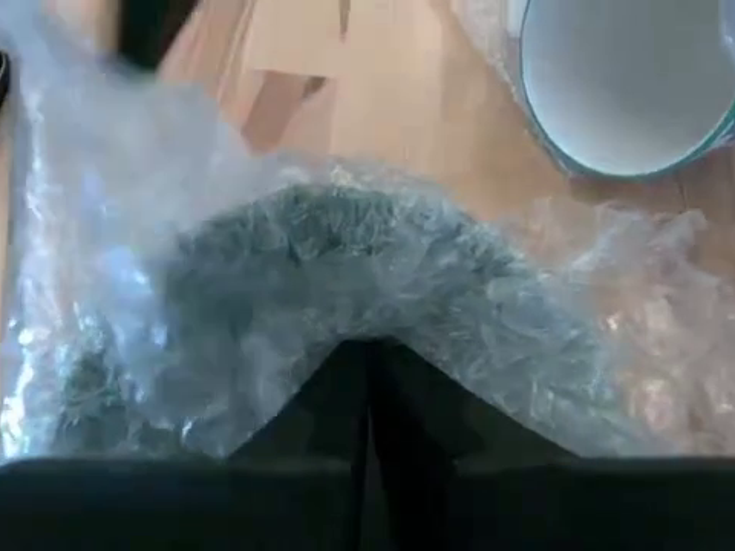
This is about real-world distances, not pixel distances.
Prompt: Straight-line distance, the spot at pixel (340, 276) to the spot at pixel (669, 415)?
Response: About 13.2 cm

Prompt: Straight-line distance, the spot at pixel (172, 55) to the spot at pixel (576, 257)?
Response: About 16.8 cm

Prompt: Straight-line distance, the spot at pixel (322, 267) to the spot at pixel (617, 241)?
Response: About 13.1 cm

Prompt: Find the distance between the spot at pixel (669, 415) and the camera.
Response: About 16.7 cm

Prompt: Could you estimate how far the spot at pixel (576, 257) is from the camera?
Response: About 18.0 cm

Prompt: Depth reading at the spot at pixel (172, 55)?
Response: About 18.5 cm

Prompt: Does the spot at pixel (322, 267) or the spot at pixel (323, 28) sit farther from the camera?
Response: The spot at pixel (323, 28)

